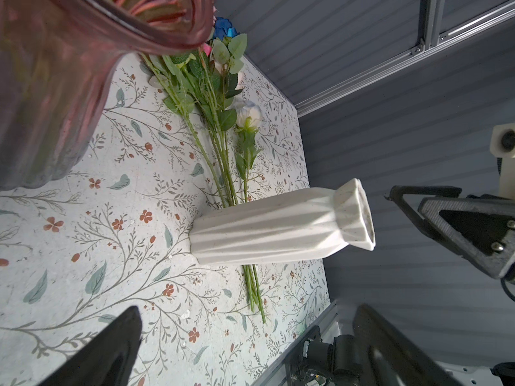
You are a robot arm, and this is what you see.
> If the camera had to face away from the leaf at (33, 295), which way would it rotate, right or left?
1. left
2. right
2
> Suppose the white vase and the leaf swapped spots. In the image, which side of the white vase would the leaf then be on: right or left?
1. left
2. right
2
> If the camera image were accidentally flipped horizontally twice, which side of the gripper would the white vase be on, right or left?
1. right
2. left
1
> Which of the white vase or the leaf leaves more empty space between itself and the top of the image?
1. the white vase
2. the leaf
2
